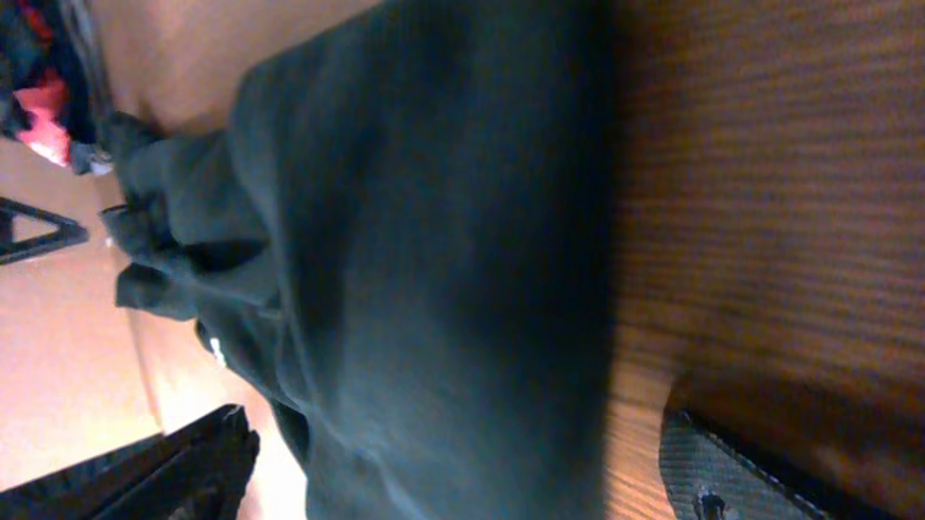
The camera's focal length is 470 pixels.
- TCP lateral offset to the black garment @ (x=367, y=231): Left: 0.9 in
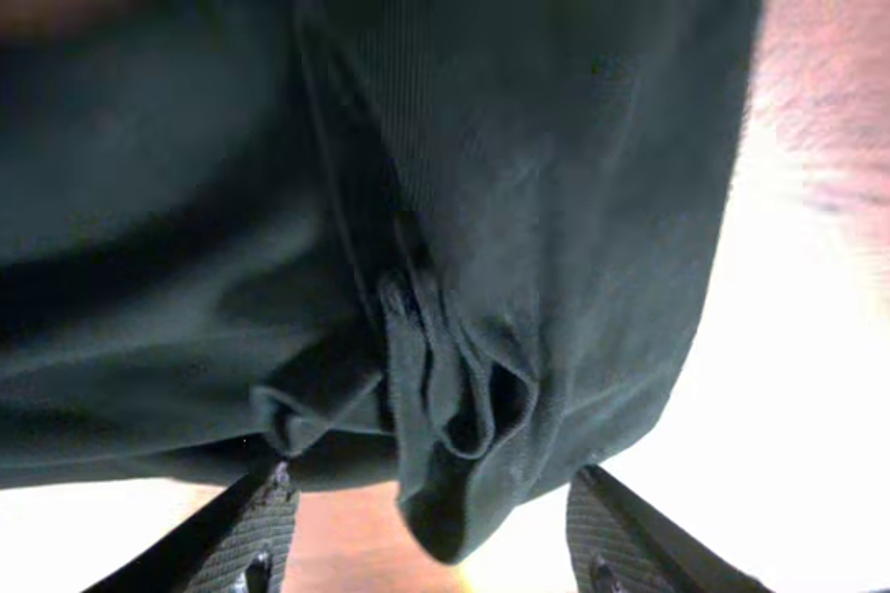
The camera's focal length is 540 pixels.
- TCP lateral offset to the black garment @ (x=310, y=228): Left: 1.4 in
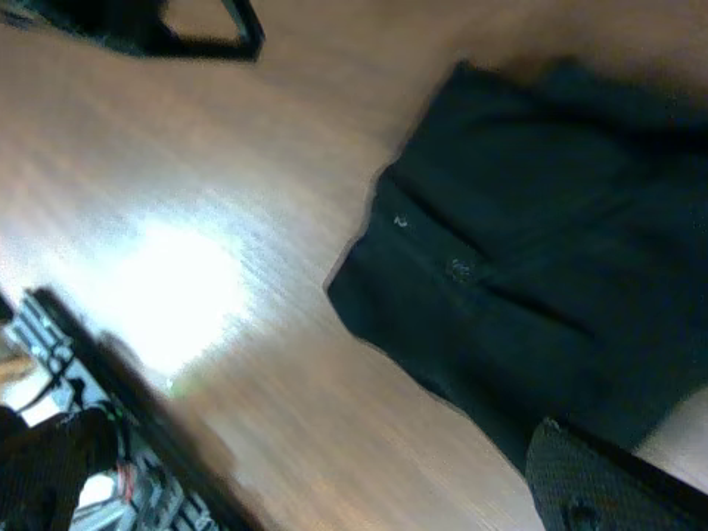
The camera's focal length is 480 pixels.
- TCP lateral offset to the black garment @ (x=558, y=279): Right: 4.6 in
